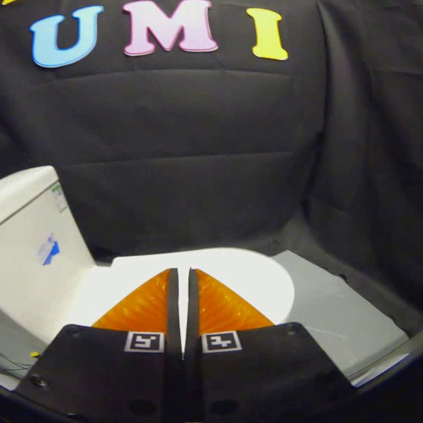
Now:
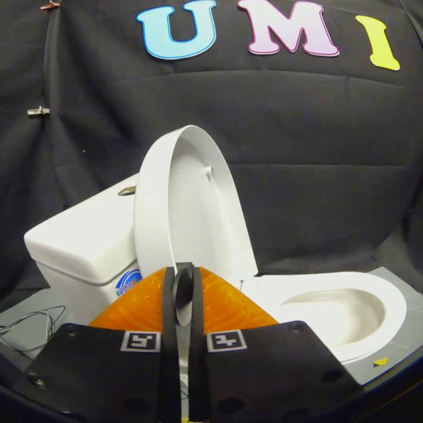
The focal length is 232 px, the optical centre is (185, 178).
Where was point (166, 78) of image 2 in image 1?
[48, 85]
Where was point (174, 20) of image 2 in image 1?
[61, 28]
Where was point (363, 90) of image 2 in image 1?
[240, 82]
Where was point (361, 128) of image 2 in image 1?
[237, 119]
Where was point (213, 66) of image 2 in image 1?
[91, 71]
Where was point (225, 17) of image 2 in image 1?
[109, 21]
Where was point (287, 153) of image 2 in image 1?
[159, 148]
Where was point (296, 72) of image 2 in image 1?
[169, 70]
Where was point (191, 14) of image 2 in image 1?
[78, 21]
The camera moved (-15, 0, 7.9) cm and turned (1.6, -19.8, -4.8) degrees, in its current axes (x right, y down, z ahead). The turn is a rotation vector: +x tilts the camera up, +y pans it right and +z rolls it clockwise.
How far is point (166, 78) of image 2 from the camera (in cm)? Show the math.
Same point in image 1: (48, 85)
Lens distortion: too large to triangulate
Depth by eye ≈ 77.6 cm
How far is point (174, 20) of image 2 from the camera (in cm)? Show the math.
Same point in image 1: (61, 28)
Lens distortion: too large to triangulate
Depth by eye ≈ 71.1 cm
